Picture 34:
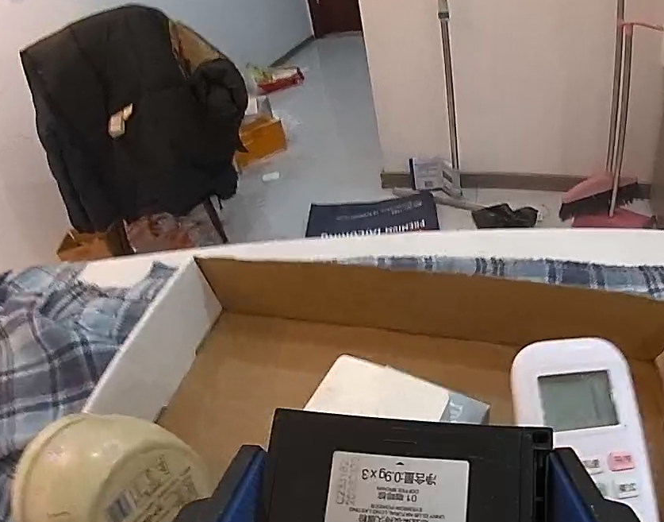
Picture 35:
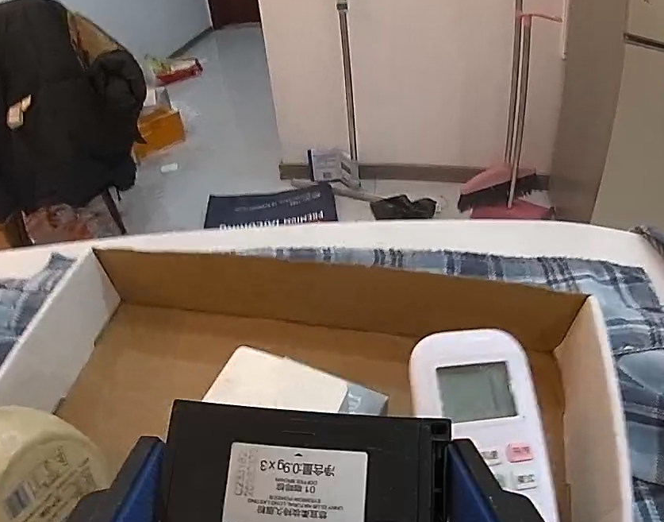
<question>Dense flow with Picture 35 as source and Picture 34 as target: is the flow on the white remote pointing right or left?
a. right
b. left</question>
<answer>a. right</answer>
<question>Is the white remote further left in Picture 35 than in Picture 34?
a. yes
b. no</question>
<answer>a. yes</answer>
